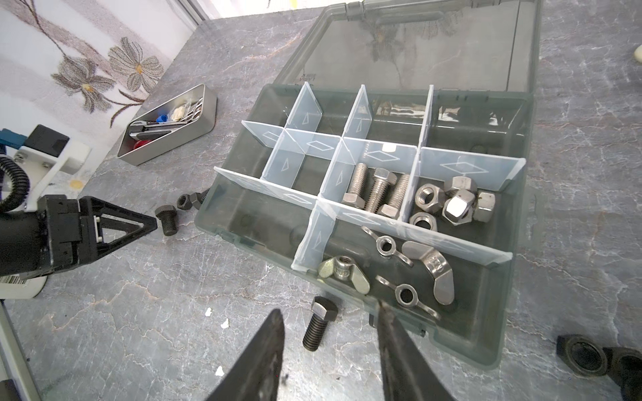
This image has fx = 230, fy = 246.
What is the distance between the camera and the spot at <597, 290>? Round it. Approximately 6 inches
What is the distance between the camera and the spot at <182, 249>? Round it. Approximately 13 inches
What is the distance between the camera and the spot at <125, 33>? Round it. Approximately 20 inches
